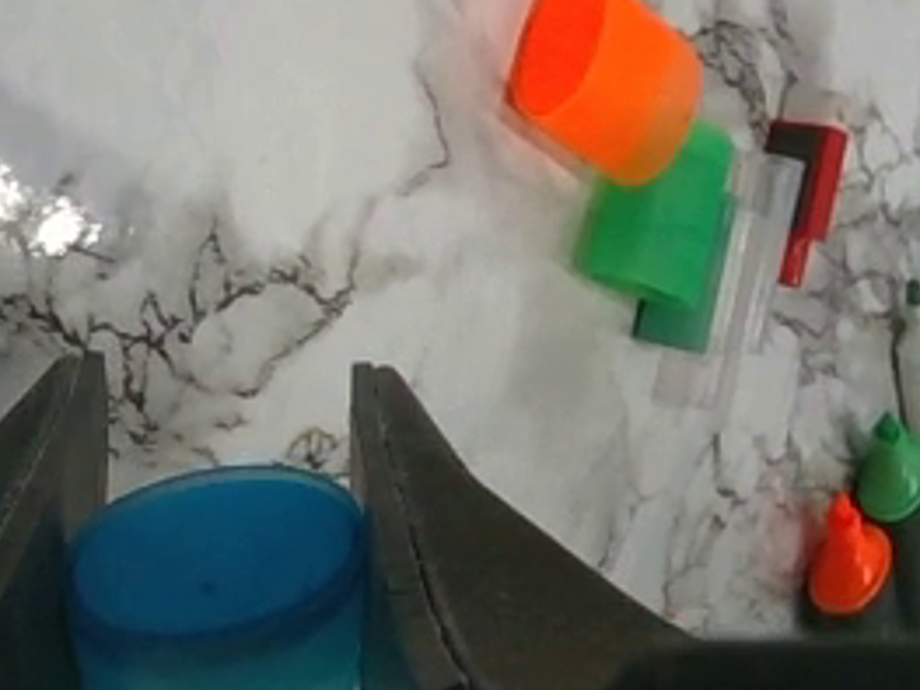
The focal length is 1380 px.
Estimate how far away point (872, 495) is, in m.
0.344
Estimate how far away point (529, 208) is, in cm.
22.4
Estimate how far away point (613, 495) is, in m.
0.261
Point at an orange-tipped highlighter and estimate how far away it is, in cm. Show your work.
Position in the image: (606, 75)
Endpoints: (561, 141), (651, 11)
Span in the image = √((651 − 561)² + (141 − 11)²) = 158 px
Actual span ≈ 2.5 cm
Distance = focal length × actual span ÷ span in the image = 1380 × 2.5 ÷ 158 = 21.8 cm
